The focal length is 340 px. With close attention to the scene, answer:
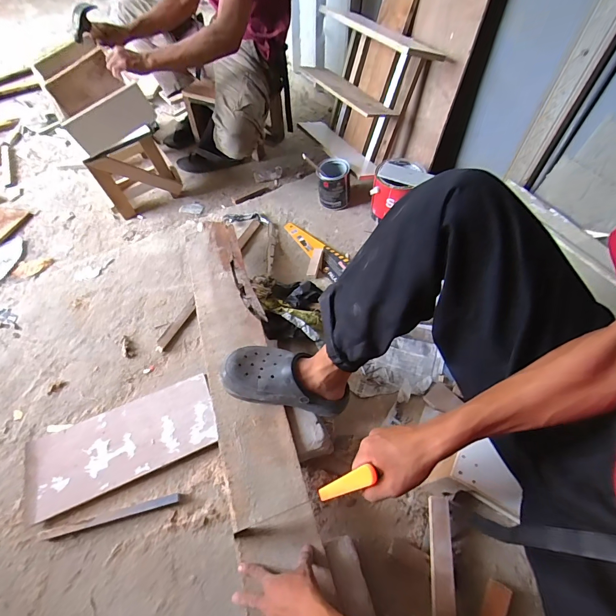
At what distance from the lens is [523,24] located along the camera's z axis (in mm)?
932

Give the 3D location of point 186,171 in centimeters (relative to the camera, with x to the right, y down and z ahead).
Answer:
(-48.3, -54.3, 136.5)

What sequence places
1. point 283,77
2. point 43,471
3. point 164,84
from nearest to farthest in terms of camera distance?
point 43,471 → point 283,77 → point 164,84

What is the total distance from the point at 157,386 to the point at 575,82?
3.886 ft

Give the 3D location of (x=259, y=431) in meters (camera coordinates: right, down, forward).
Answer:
(-0.098, 0.249, 0.697)

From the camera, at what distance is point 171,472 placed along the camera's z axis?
73.1cm

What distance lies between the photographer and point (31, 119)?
155.6 cm

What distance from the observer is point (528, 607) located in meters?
0.598

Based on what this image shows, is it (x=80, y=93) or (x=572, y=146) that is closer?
(x=572, y=146)

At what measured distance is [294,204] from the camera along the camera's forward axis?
3.952ft

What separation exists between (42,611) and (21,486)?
237mm

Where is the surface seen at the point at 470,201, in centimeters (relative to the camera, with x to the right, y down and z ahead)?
(18.5, -12.1, 39.3)

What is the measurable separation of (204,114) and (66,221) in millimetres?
655

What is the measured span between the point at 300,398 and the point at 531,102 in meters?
1.183

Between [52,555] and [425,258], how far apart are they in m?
0.860

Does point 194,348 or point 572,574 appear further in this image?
point 194,348

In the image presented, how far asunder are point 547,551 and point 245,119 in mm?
1138

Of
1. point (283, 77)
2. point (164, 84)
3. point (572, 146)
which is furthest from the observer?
point (164, 84)

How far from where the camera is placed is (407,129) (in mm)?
1116

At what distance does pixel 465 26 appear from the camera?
89.2 cm

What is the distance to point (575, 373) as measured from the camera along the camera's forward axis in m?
0.365

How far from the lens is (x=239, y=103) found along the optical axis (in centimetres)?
101.7

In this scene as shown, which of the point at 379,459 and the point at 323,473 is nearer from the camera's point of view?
the point at 379,459
